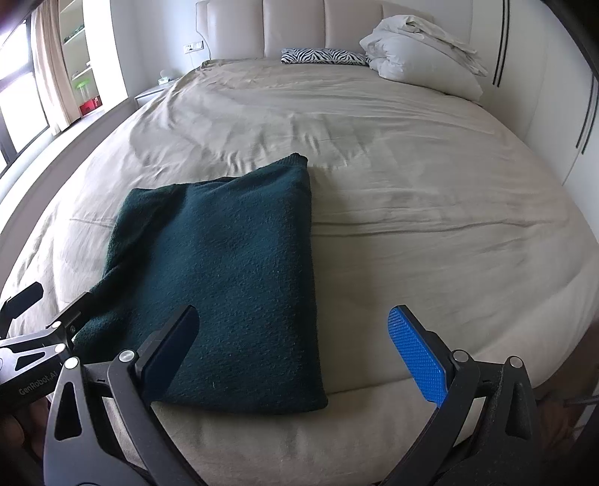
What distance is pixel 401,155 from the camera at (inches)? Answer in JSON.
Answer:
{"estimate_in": 14.8}
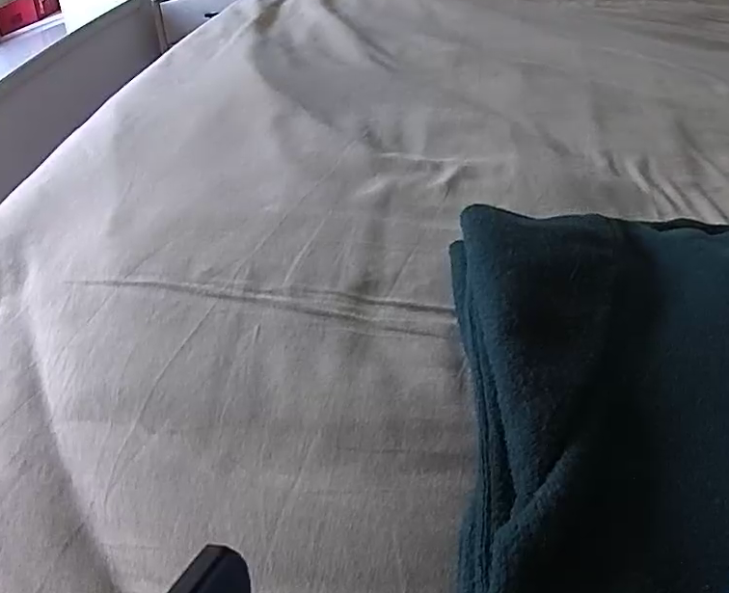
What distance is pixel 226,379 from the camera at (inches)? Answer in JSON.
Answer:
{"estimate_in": 8.4}
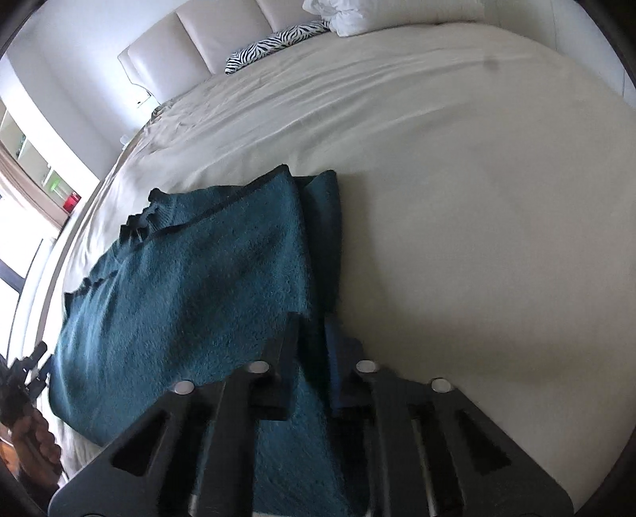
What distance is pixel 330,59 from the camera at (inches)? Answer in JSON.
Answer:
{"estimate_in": 17.5}
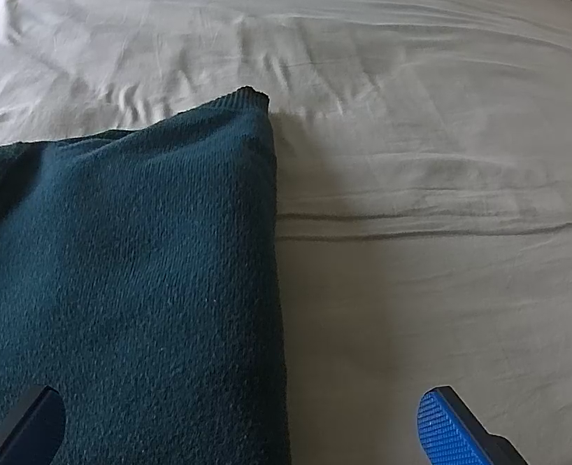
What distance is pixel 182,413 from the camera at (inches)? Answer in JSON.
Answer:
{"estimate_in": 6.7}
